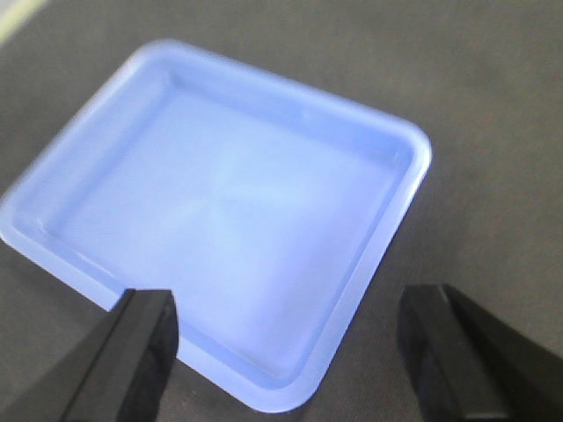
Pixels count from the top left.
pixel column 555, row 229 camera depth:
0.352 metres
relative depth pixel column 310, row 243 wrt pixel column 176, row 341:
0.268 metres
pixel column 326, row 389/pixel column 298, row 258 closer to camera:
pixel column 326, row 389
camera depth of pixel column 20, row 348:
0.379 metres
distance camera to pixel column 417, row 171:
0.356 metres
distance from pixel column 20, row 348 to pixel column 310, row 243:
0.267 metres
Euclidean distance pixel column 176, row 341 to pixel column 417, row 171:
0.286 metres
